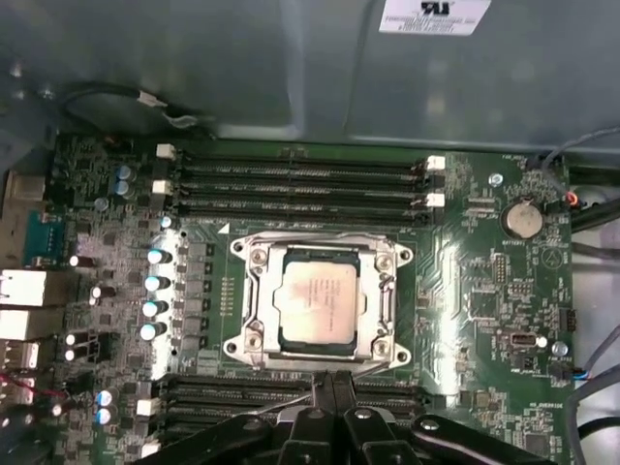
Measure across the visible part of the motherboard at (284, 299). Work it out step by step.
True size ≈ 28.3 cm
Edges: (70, 299), (571, 299)
Apparent size = 571 − 70 = 501 px
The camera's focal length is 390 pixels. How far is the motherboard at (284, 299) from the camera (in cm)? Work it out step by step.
Depth = focal length × true size / apparent size = 390 × 28.3 / 501 = 22.0 cm
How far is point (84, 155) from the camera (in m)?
0.23
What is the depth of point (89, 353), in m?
0.20
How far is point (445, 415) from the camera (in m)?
0.21
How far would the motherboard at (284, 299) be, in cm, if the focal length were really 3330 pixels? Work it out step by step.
Depth = focal length × true size / apparent size = 3330 × 28.3 / 501 = 188.1 cm
